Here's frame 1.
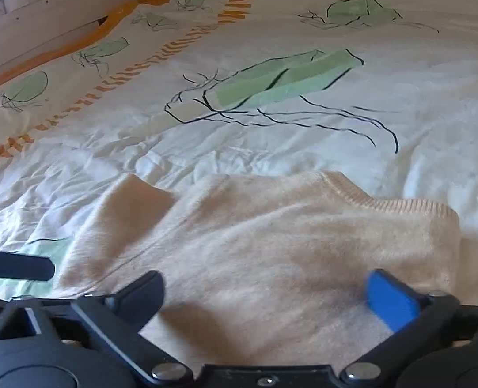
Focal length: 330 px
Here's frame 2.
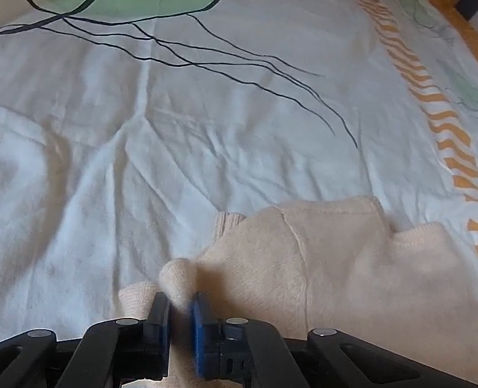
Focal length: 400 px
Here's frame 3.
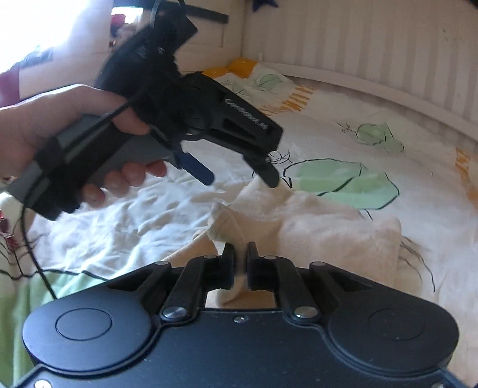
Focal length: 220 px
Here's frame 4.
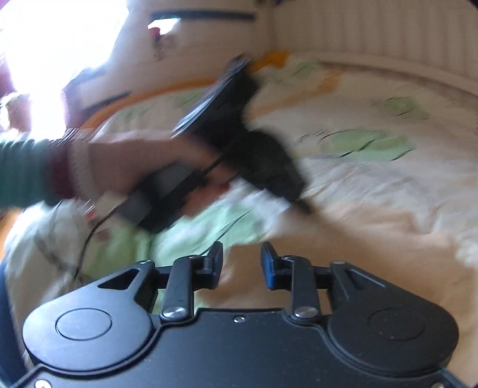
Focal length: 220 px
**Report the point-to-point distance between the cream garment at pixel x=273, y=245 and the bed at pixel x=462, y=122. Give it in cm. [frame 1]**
25.7 cm.

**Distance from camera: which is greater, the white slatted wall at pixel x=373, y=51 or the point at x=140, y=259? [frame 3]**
The white slatted wall at pixel x=373, y=51.

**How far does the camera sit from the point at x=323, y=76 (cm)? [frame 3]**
100.5 cm.

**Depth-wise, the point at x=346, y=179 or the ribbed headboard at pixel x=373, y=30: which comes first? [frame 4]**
The point at x=346, y=179.

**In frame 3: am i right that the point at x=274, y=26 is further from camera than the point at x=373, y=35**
Yes.

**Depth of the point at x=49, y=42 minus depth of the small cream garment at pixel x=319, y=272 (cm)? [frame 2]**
5.4 cm.

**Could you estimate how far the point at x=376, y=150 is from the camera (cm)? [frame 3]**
63.7 cm.

